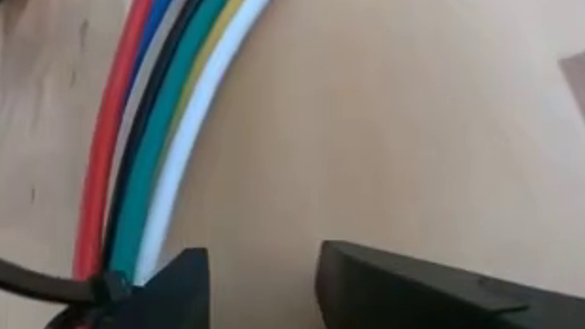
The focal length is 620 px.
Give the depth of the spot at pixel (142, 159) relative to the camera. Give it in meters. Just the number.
0.124
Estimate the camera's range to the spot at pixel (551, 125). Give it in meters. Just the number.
0.110
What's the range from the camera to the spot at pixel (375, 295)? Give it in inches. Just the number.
3.3
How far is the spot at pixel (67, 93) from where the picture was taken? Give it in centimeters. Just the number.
14.5
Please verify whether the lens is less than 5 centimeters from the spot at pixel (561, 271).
no
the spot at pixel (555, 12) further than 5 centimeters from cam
yes
